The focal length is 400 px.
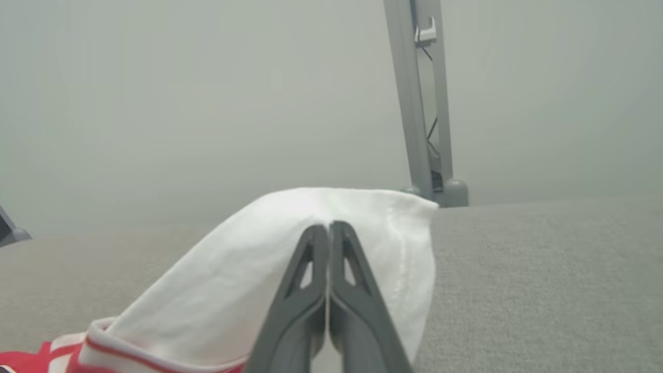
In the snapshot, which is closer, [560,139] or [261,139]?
[560,139]

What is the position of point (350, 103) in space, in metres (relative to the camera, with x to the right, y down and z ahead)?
(0.030, -0.132, 0.641)

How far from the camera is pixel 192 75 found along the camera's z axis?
67.0 centimetres

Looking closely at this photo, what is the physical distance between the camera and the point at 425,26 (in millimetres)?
574

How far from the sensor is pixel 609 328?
23.3 centimetres

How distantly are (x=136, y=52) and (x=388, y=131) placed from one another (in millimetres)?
440

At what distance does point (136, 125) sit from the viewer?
2.429 feet

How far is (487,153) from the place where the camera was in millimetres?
645

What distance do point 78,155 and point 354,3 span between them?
62.8 centimetres

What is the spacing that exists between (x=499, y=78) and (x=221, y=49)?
425 mm

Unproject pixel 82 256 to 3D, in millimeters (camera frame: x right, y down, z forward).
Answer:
(-303, 85, 473)

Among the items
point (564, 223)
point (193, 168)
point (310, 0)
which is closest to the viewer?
point (564, 223)

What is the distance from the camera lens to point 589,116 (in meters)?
0.58

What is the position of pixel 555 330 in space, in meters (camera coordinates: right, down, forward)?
(0.135, 0.087, 0.240)

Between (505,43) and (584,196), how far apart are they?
0.922 feet

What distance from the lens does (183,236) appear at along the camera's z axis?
1.511 feet

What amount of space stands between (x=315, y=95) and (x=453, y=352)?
1.596 feet

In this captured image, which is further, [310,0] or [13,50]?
[13,50]

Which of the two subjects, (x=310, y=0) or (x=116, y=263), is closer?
(x=116, y=263)

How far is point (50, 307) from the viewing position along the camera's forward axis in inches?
15.07

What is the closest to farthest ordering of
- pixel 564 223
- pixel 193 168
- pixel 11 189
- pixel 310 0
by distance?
pixel 564 223, pixel 310 0, pixel 193 168, pixel 11 189

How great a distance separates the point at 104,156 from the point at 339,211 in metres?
0.82

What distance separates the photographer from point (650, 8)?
0.50m
